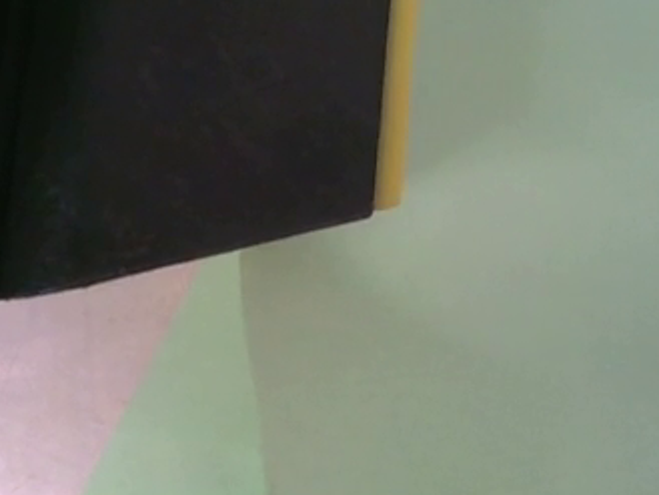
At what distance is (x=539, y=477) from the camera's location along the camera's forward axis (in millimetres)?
140

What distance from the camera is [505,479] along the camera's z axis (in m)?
0.140

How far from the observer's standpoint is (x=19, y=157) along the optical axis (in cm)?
6.3

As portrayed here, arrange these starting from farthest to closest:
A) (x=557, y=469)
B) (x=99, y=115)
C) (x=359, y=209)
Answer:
(x=557, y=469), (x=359, y=209), (x=99, y=115)

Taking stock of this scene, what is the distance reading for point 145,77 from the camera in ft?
0.213

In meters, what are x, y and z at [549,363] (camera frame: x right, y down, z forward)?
(0.039, 0.021, 0.142)

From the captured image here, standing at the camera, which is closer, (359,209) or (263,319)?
(359,209)

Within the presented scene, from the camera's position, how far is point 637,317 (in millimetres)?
142

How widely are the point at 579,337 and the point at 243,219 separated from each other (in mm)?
91

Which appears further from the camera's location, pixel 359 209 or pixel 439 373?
pixel 439 373

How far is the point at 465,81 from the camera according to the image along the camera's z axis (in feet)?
0.487

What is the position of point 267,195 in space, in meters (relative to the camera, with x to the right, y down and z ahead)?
(-0.006, -0.005, 0.072)

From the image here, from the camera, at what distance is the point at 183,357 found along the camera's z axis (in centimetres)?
14.6

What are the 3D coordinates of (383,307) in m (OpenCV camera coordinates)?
(0.010, 0.011, 0.145)

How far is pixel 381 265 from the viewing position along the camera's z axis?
0.478ft

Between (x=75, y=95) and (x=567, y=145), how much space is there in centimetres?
10.5

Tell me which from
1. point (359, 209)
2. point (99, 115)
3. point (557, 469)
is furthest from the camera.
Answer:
point (557, 469)

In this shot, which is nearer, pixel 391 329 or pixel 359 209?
pixel 359 209

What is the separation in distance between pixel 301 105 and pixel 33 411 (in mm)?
100

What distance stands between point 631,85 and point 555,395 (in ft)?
0.188

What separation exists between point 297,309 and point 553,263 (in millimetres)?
47

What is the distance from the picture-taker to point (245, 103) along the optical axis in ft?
0.234
